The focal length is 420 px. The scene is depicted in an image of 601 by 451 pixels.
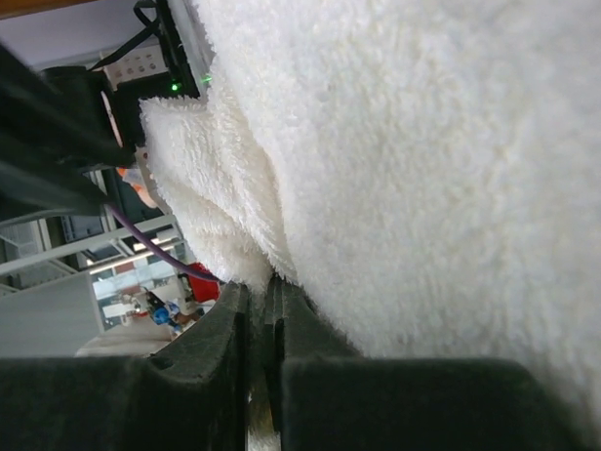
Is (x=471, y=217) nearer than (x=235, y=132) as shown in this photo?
Yes

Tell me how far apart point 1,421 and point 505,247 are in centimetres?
6.2

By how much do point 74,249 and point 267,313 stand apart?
2.360 m

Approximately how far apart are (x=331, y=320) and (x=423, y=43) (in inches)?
2.89

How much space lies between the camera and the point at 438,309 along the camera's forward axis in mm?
78

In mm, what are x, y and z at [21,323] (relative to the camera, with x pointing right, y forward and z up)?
(-1656, 2434, -583)

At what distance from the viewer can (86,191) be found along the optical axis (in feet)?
0.410

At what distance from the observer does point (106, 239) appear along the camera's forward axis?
217.6 cm

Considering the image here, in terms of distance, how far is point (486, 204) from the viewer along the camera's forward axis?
6.4 cm

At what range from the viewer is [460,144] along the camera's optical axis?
6.7cm

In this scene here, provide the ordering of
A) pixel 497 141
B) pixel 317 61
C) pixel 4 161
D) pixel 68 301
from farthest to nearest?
pixel 68 301, pixel 4 161, pixel 317 61, pixel 497 141

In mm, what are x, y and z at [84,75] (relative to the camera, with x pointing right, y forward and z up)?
(-187, 358, 130)

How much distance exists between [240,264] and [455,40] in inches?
3.55

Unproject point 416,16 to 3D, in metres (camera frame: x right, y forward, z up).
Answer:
(0.019, 0.070, 0.034)

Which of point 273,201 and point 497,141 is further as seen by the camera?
point 273,201

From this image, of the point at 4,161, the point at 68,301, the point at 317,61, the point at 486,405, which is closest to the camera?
the point at 486,405

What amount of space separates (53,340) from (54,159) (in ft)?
9.264

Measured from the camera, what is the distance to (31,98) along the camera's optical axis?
0.415ft

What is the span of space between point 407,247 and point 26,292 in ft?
9.620

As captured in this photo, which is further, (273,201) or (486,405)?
(273,201)

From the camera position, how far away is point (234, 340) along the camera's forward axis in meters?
0.086

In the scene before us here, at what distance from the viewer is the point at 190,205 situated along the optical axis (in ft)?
0.458

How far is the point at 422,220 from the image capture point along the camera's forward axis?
0.078 meters
